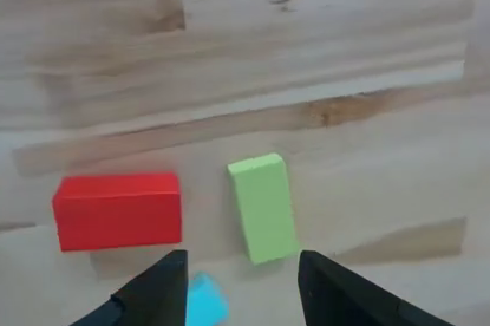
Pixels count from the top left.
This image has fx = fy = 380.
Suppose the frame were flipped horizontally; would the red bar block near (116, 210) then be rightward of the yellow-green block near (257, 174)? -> yes
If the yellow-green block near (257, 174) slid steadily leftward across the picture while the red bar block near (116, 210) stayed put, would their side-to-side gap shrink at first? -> yes
